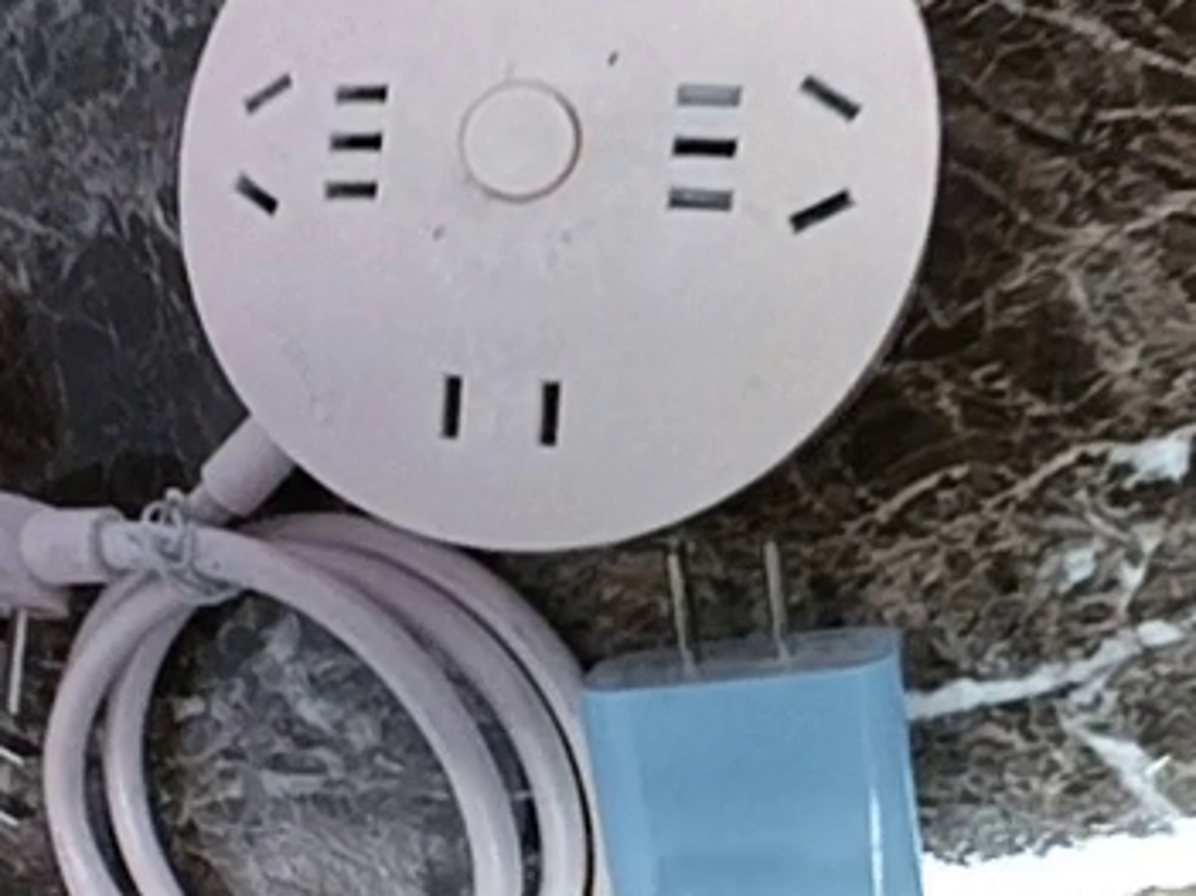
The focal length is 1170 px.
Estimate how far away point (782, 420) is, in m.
0.14
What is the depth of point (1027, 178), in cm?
15.8
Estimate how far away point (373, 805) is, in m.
0.18
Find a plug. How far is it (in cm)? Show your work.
Location: (751, 764)
Edges: (594, 779), (906, 749)
Apparent size = √((906 - 594)² + (779 - 749)²) = 313 px
True size ≈ 4.0 cm
Depth = focal length · true size / apparent size = 1170 · 4.0 / 313 = 15.0 cm
